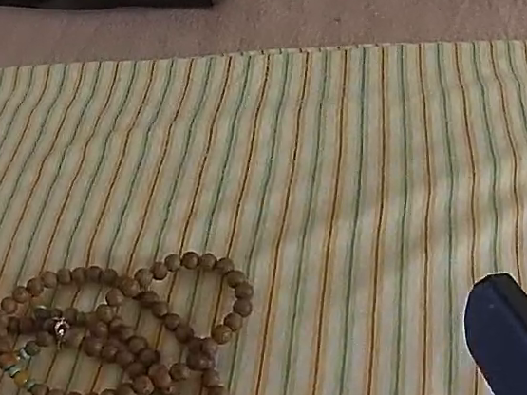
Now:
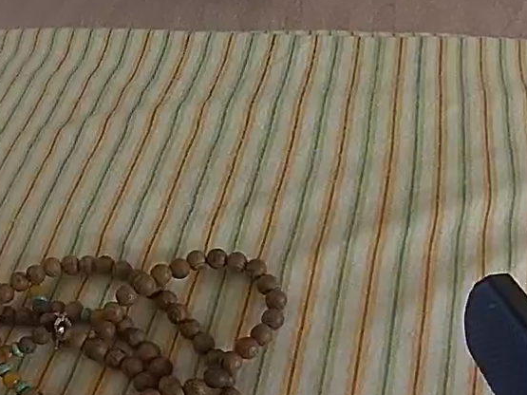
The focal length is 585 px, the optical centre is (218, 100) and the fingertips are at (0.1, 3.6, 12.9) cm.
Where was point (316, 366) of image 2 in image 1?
[283, 346]
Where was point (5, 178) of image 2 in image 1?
out of view
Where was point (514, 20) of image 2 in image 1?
[452, 23]
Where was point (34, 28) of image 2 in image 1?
[14, 67]
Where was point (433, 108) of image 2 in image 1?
[377, 112]
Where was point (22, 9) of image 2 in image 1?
[0, 49]
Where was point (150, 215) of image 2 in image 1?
[130, 226]
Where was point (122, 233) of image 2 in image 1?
[108, 244]
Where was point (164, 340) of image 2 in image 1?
[150, 334]
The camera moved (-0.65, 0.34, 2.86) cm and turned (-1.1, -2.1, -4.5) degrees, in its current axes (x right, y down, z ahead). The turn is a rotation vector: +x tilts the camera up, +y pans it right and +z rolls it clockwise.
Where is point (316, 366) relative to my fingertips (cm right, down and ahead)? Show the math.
In image 1: (283, 346)
Lens distortion: too large to triangulate
Depth ≈ 16.0 cm
Right of the camera ≈ 2.9 cm
Down from the camera ≈ 8.0 cm
From the fingertips = (right, down, depth) − fingertips = (2.9, 8.0, 16.0) − (0.1, 3.6, 12.9) = (2.8, 4.4, 3.1) cm
Between the fingers? no
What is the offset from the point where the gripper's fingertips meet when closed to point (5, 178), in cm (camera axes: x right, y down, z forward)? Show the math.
In image 1: out of view, so can't triangulate
Depth ≈ 22.5 cm
Right of the camera ≈ -8.7 cm
Down from the camera ≈ 3.2 cm
From the fingertips = (right, down, depth) − fingertips = (-8.7, 3.2, 22.5) − (0.1, 3.6, 12.9) = (-8.8, -0.4, 9.6) cm
Between the fingers? no
